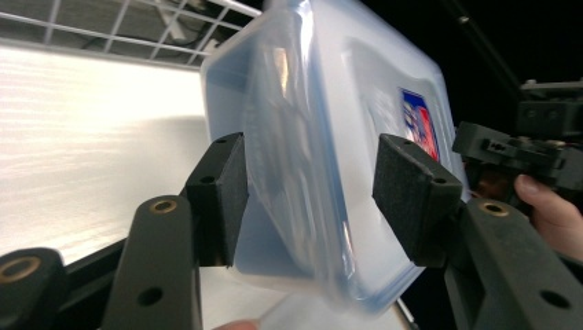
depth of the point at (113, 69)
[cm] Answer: 36.9 cm
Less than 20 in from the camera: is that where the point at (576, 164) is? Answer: yep
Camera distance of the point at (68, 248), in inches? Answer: 9.9 in
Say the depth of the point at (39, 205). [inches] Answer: 9.9 in
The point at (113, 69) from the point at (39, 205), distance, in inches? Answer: 7.6 in
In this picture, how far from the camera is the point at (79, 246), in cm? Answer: 25.8 cm
